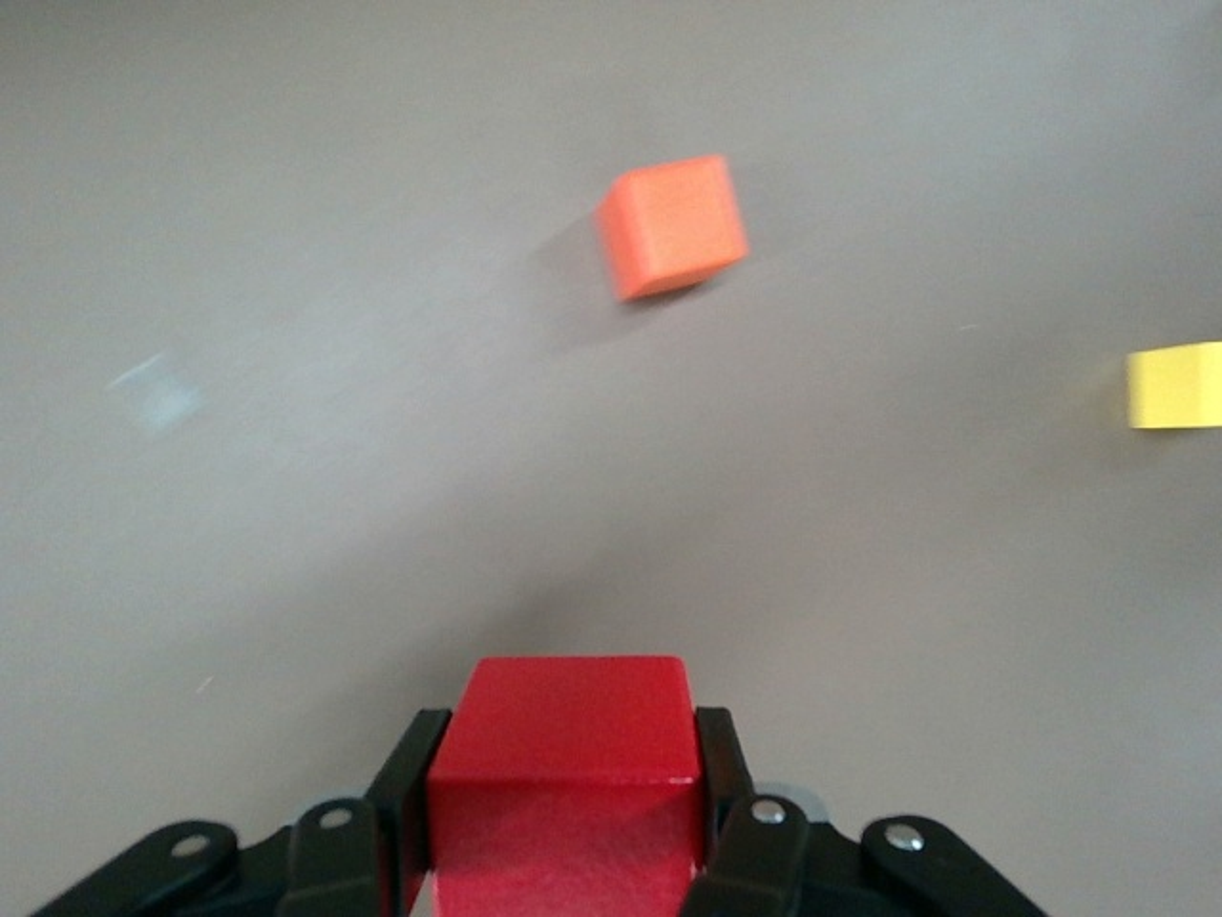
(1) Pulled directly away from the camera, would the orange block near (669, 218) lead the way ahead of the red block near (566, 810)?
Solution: Yes
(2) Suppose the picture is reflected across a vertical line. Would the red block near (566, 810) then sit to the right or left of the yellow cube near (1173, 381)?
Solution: Right
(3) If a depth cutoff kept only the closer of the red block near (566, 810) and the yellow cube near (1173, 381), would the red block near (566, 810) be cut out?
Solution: No
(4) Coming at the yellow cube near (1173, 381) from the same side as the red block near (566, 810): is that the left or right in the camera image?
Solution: Left
